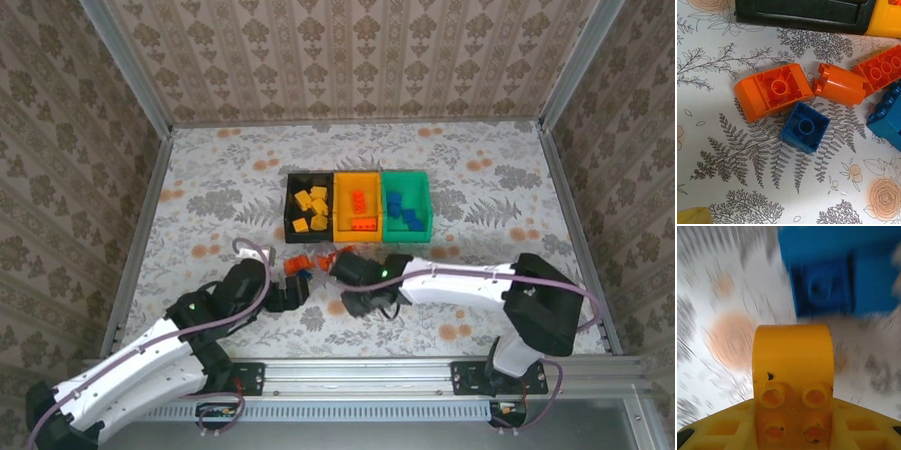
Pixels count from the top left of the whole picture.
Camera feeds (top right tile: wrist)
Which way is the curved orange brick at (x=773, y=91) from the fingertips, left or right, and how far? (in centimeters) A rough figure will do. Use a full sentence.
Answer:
Centering the tool tip on the curved orange brick at (x=773, y=91) calls for a sideways translation of 4 cm left.
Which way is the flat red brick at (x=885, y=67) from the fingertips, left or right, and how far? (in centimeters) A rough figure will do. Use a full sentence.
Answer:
Centering the tool tip on the flat red brick at (x=885, y=67) calls for a sideways translation of 6 cm right.
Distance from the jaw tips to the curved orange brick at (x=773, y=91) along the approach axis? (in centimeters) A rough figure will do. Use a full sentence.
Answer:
The curved orange brick at (x=773, y=91) lies ahead of the gripper tips, along the gripper axis, by 11 cm.
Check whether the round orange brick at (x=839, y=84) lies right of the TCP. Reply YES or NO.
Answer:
YES.
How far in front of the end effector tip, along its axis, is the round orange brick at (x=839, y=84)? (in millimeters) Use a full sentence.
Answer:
For the fingertips to be even with the round orange brick at (x=839, y=84), the arm must advance 128 mm.
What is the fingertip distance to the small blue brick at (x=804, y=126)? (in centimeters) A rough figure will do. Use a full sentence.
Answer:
Measured from the fingertips, the small blue brick at (x=804, y=126) is 11 cm away.
